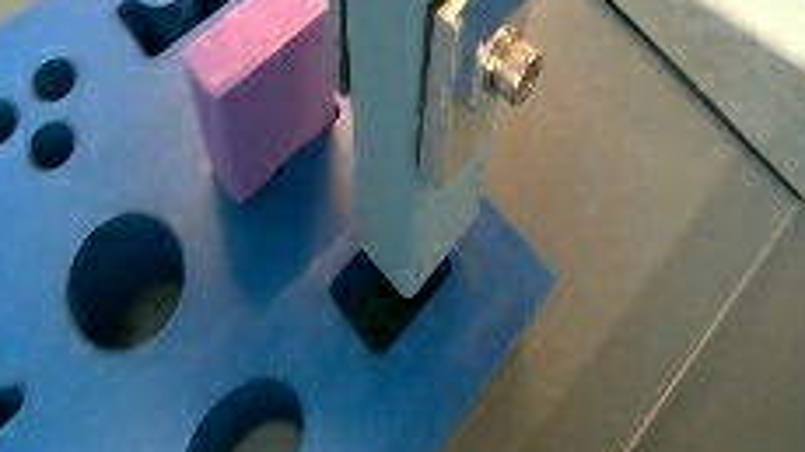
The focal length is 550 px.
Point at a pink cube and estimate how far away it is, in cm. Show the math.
Pixel: (260, 85)
Edges: (220, 19), (316, 135)
Apparent span = √((316 - 220)² + (135 - 19)²) = 151 px
True span ≈ 5.5 cm
Depth = focal length × true span / apparent span = 550 × 5.5 / 151 = 20.0 cm
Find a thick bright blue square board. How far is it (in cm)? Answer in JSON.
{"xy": [96, 450], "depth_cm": 18.0}
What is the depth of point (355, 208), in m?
0.221
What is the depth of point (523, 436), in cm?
24.0
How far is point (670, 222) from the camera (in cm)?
28.5
